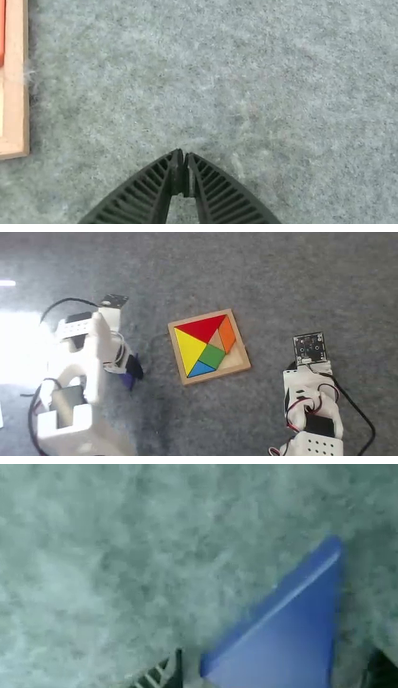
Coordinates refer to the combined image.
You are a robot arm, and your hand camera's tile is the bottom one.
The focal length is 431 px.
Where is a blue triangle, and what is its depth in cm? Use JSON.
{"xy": [283, 646], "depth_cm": 12.0}
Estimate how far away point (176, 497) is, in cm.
11.4
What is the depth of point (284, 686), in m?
0.126
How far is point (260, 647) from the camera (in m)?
0.120
